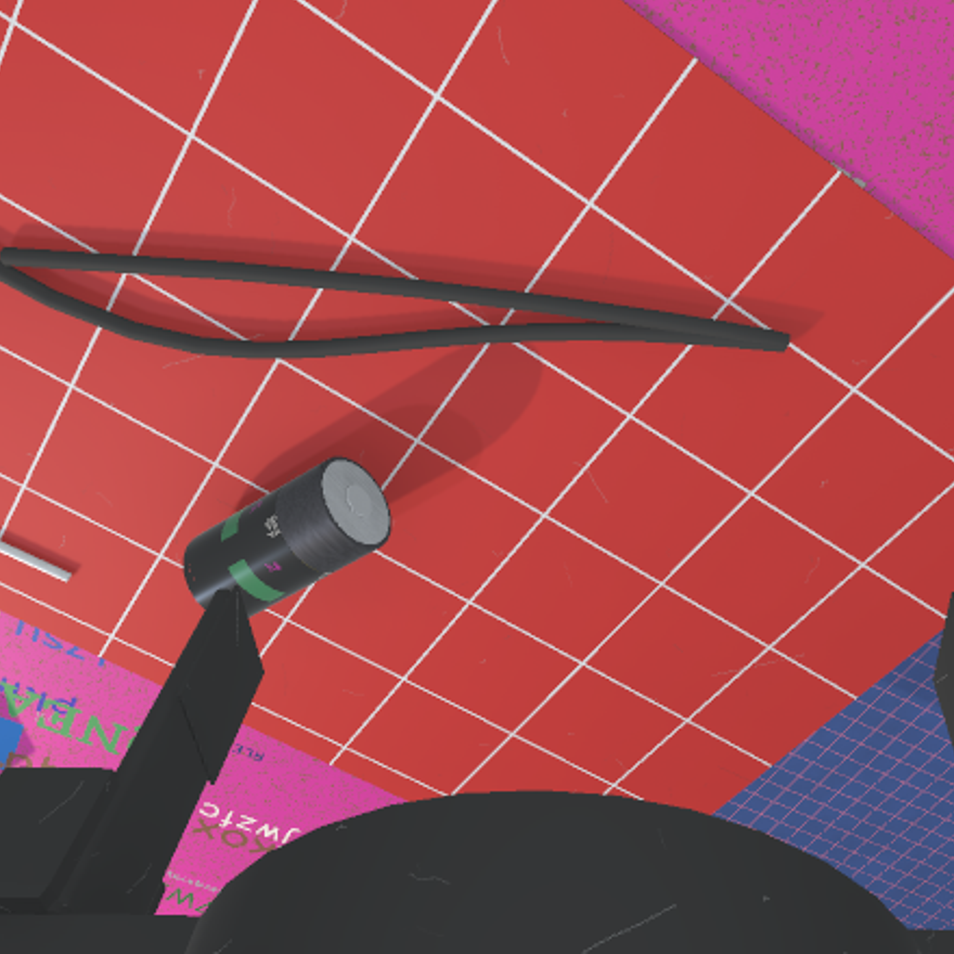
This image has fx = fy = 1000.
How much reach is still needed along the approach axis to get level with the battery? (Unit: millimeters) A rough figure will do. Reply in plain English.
The battery: 129mm.
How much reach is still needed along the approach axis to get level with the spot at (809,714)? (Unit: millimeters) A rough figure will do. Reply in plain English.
The spot at (809,714): 157mm.
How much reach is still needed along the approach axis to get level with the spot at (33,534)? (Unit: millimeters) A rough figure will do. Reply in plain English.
The spot at (33,534): 162mm.
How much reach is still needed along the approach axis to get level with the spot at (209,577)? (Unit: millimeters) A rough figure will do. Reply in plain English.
The spot at (209,577): 130mm.
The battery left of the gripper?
Yes
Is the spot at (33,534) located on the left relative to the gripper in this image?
Yes
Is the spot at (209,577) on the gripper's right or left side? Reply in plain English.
Left.
